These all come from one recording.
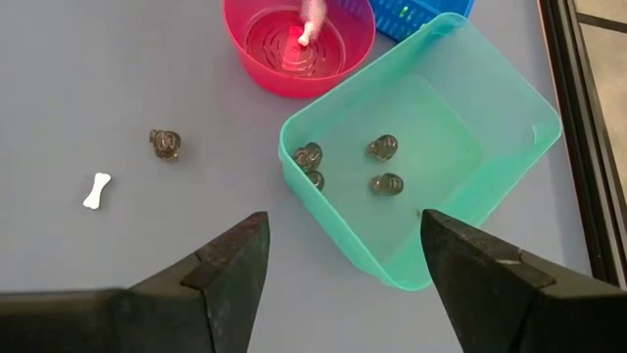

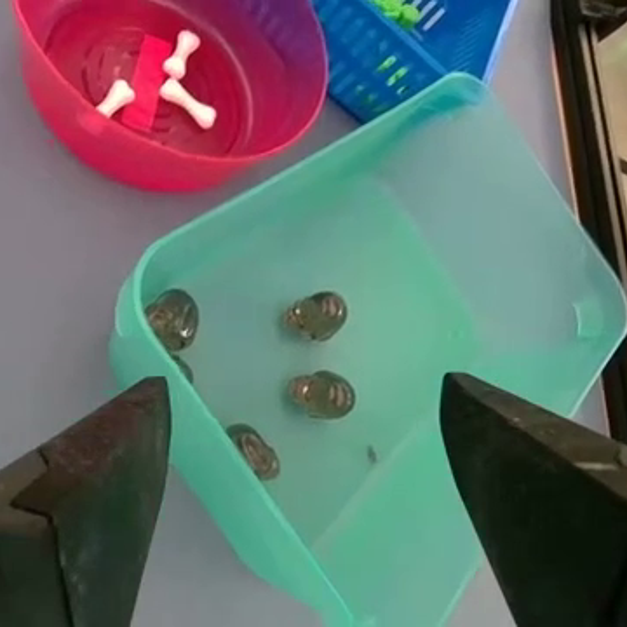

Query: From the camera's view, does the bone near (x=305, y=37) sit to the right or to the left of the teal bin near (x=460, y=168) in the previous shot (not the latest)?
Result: left
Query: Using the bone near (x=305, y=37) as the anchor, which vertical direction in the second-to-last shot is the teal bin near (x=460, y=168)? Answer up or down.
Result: down
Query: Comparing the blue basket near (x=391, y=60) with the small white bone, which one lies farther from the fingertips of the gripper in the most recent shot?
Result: the blue basket
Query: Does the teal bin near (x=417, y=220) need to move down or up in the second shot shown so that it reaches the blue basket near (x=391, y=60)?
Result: up
